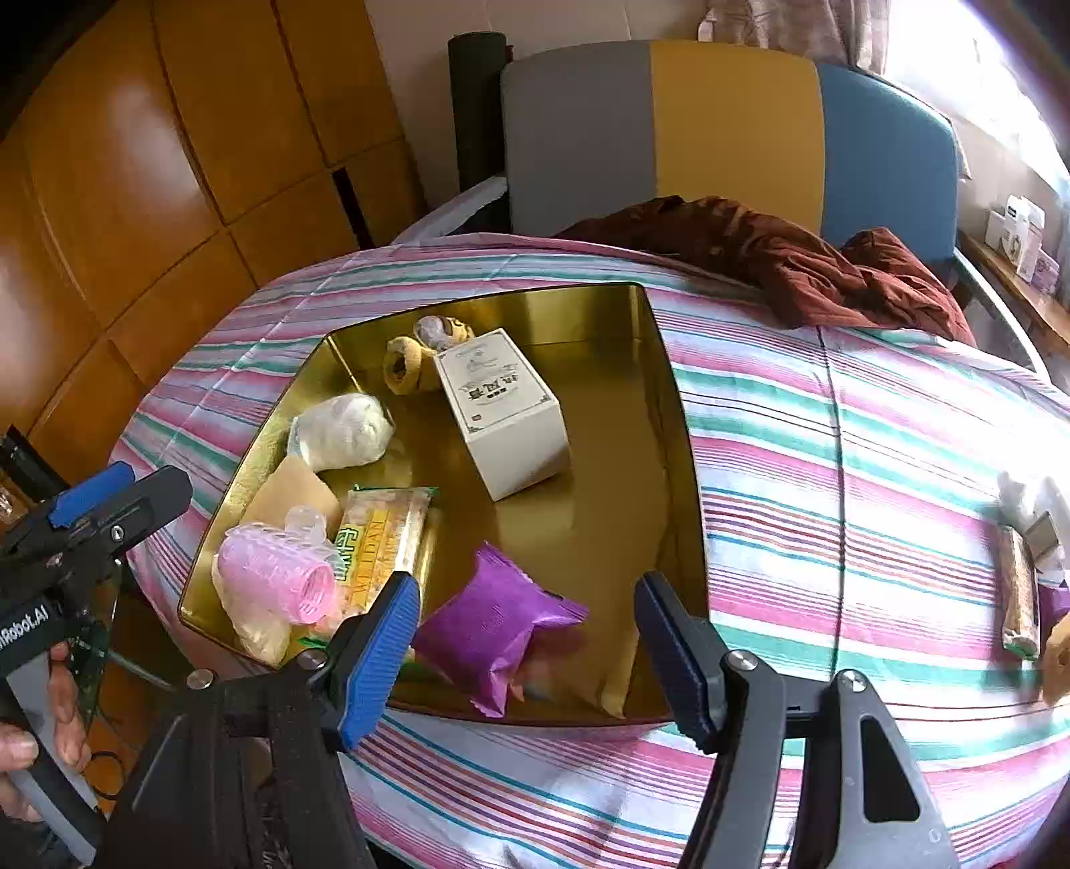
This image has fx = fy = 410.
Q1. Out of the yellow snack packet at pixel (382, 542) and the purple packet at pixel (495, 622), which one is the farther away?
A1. the yellow snack packet

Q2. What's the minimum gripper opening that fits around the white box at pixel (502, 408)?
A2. 5.2 cm

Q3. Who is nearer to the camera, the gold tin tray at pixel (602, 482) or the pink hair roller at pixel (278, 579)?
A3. the pink hair roller

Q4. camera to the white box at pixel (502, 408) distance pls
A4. 21.3 cm

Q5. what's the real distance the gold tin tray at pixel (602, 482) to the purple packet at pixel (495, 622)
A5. 11.3 cm

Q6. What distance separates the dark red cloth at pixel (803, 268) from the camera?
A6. 28.0 cm

